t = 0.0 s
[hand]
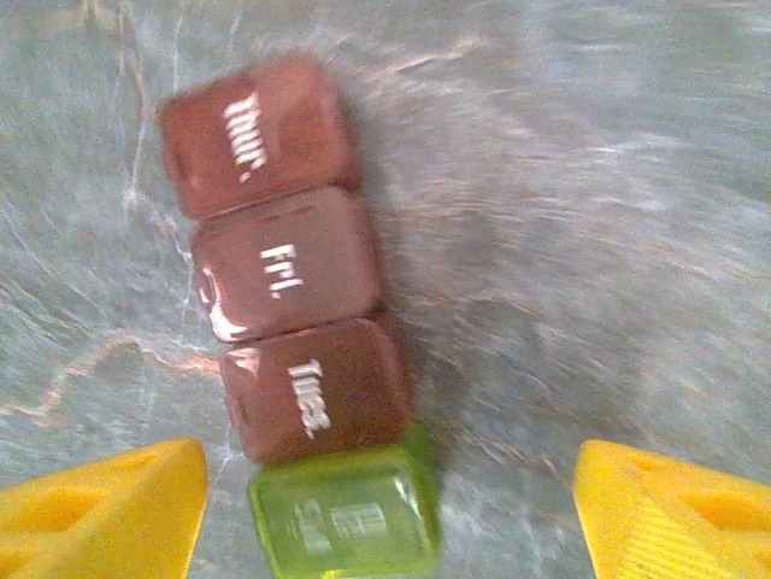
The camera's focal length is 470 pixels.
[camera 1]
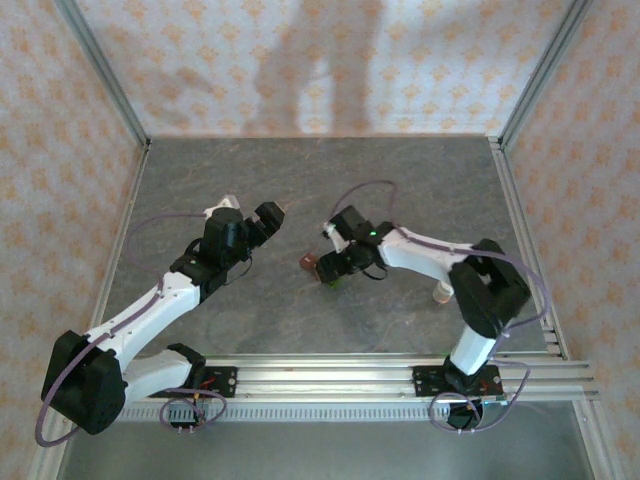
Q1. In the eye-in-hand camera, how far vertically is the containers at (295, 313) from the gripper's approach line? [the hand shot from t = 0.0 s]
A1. Up: 22 millimetres.

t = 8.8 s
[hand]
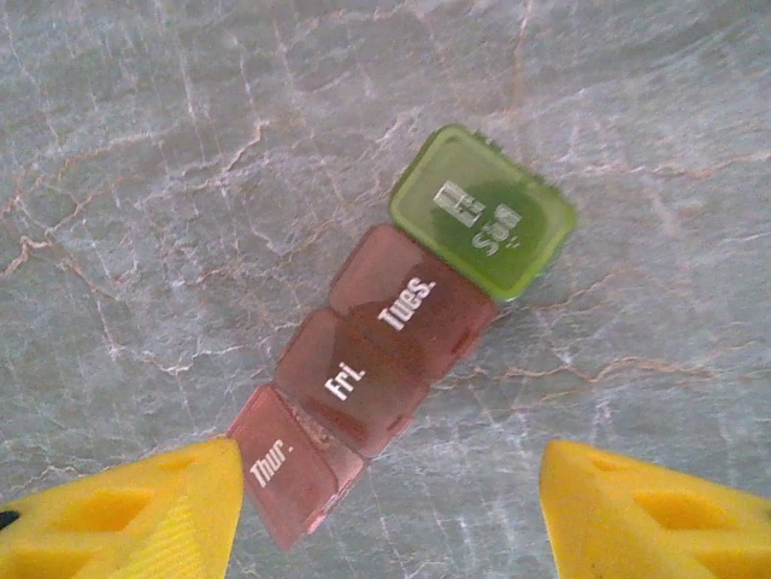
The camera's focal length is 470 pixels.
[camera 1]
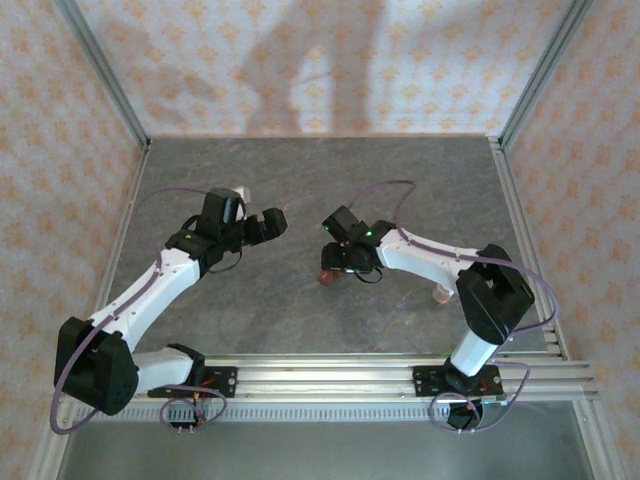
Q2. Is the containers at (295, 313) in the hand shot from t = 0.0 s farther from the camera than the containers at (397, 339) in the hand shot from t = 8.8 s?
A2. No.

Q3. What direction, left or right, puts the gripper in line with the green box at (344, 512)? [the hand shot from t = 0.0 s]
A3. Left.

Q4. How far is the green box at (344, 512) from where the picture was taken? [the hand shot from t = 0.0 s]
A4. 103 millimetres.

